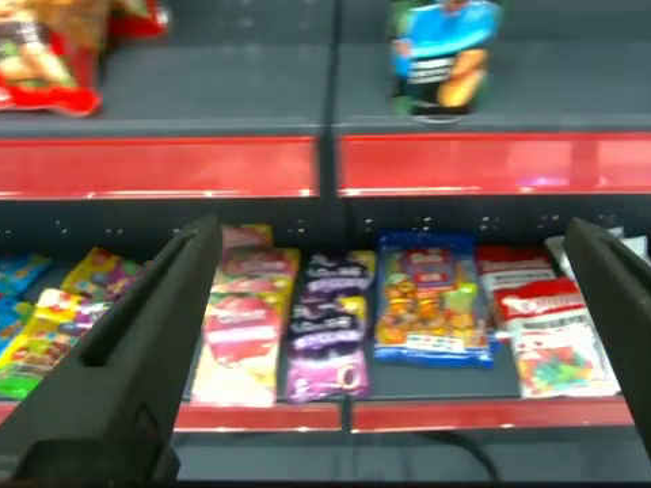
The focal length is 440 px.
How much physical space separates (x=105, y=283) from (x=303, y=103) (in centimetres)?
55.8

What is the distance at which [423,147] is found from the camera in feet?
0.92

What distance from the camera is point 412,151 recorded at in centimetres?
28.3

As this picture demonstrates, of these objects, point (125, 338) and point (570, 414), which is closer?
point (125, 338)

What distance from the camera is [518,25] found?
40.0 cm

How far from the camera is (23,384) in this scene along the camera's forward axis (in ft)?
1.97

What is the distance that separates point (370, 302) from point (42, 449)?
60.5 centimetres

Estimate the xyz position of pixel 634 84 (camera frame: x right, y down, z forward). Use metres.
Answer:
(0.224, -0.116, 0.309)

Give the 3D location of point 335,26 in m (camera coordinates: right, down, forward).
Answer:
(0.010, -0.199, 0.416)

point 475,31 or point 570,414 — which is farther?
point 570,414

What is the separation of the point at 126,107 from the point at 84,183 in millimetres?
61

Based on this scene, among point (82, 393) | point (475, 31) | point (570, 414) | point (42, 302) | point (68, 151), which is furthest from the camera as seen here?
point (42, 302)

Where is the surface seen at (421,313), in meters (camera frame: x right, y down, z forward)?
(0.136, 0.100, 0.623)

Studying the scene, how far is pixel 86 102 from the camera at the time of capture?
32.0 centimetres

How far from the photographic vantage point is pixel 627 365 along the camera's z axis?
94mm

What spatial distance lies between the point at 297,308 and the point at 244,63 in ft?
1.27

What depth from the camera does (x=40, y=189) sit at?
31.7cm

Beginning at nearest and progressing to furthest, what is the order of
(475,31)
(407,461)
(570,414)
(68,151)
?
(475,31)
(68,151)
(570,414)
(407,461)

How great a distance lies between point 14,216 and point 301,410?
562mm

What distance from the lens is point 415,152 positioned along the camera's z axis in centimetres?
28.3

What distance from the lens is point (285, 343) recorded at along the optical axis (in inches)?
24.98

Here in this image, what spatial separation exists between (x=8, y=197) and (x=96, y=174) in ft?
0.21

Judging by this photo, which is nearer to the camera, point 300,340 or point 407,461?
point 300,340
